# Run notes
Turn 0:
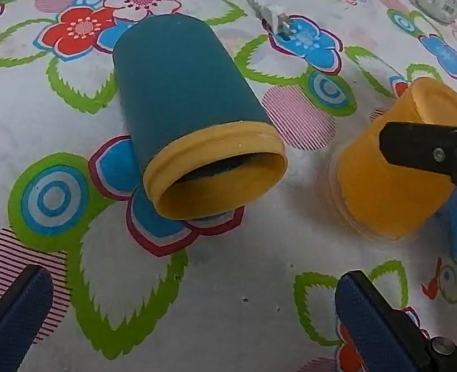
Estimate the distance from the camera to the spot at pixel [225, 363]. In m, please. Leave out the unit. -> 0.144
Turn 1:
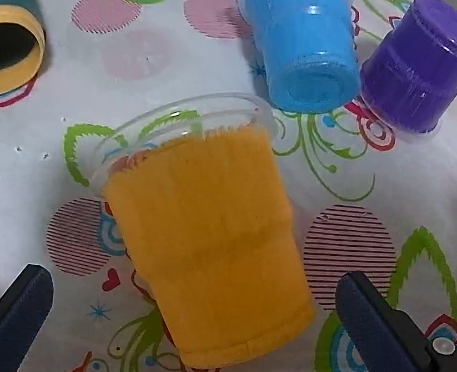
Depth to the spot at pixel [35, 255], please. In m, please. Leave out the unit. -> 0.141
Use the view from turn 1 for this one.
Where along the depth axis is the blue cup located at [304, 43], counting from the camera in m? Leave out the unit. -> 0.163
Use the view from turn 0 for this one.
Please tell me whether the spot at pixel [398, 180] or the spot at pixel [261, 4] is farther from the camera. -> spot at pixel [261, 4]
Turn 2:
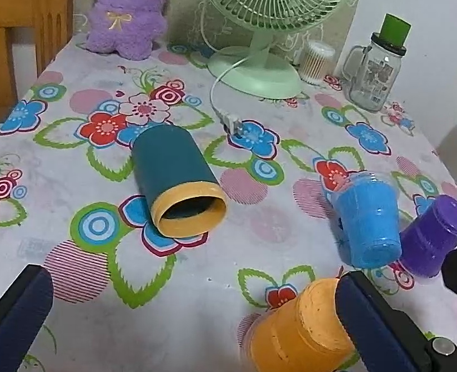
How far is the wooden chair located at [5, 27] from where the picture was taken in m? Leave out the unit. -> 0.519
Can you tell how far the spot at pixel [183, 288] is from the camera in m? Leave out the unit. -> 0.275
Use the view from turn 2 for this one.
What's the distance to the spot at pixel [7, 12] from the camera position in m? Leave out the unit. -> 0.496
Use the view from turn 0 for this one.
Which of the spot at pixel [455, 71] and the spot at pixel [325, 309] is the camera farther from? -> spot at pixel [455, 71]
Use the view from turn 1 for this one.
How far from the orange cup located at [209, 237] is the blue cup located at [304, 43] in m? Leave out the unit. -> 0.118
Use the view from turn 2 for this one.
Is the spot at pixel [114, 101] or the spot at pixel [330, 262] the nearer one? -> spot at pixel [330, 262]
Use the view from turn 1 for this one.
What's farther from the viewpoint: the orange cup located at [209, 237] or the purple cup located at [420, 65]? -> purple cup
